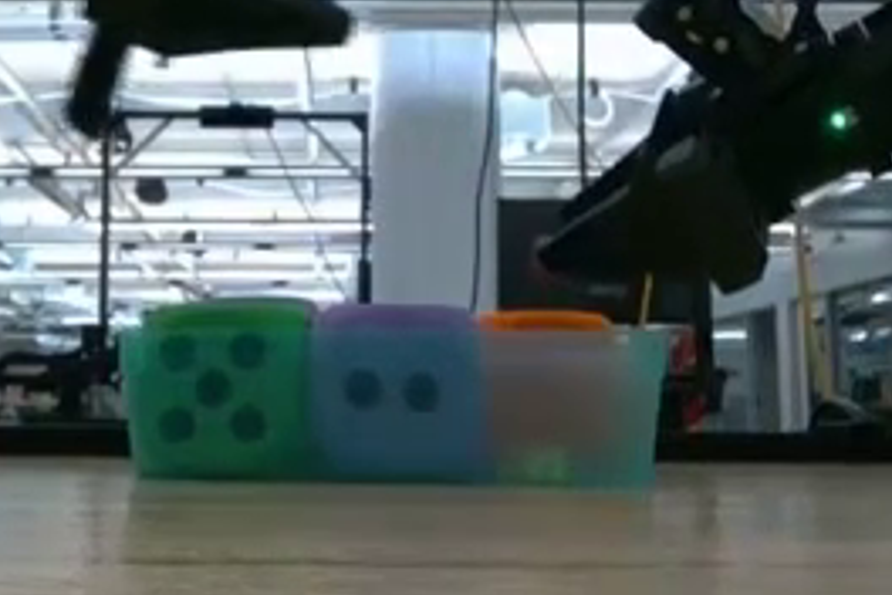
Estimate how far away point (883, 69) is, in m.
0.42
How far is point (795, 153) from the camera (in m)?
0.44
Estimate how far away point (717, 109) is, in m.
0.45
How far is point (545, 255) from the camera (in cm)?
49.3
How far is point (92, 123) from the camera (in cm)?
47.8
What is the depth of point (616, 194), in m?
0.46
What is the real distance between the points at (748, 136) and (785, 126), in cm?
1.4
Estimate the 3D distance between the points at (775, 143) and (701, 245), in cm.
7.2
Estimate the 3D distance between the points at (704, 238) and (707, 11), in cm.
9.0
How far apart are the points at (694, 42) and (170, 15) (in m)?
0.21
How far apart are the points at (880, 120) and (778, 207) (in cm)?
5.1
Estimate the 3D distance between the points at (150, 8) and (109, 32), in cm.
4.0
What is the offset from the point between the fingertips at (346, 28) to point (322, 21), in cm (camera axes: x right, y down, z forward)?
-1.0, 0.0, -1.3
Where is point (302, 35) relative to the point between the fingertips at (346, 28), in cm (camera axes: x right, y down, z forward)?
-1.8, 0.5, -0.9
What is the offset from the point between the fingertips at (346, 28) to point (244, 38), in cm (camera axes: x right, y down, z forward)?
-4.1, 0.8, -1.5
